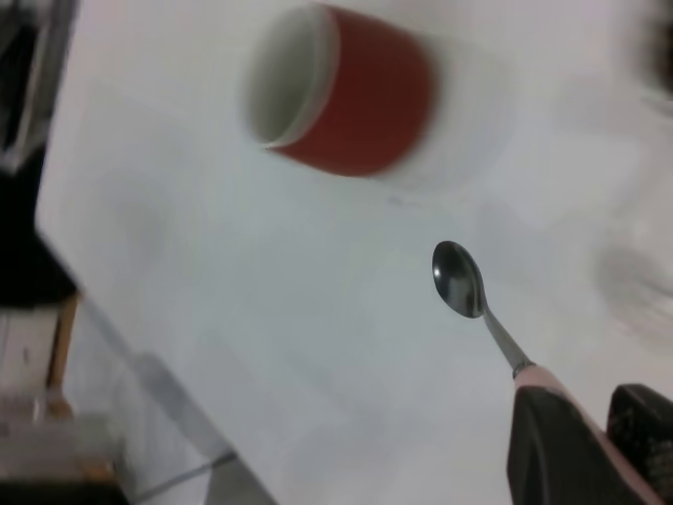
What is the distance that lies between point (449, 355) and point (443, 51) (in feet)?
0.599

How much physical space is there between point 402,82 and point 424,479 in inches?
9.14

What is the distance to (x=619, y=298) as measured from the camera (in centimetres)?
29.9

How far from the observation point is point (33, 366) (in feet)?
9.096

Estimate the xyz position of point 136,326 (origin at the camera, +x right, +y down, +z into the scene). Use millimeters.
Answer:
(-210, 74, 694)

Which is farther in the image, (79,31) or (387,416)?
(79,31)

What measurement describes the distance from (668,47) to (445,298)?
0.546 feet

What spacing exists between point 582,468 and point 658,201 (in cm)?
23.0

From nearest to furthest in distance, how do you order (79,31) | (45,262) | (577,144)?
1. (577,144)
2. (79,31)
3. (45,262)

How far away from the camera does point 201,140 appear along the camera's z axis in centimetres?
60.4

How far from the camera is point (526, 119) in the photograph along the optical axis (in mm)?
343

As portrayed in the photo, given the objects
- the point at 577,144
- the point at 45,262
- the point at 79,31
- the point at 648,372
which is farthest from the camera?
the point at 45,262

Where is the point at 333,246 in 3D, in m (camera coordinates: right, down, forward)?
(0.002, -0.008, 0.453)

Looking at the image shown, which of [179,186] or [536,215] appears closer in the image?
[536,215]

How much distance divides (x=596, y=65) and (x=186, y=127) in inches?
16.29

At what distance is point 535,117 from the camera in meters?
0.339

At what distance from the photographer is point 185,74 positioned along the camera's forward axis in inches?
25.01

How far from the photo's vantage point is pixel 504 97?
0.354 metres

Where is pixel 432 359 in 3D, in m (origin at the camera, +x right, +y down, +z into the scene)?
(0.060, 0.060, 0.380)

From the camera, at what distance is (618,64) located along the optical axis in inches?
12.12

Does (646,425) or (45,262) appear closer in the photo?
(646,425)

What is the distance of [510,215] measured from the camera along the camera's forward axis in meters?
0.345
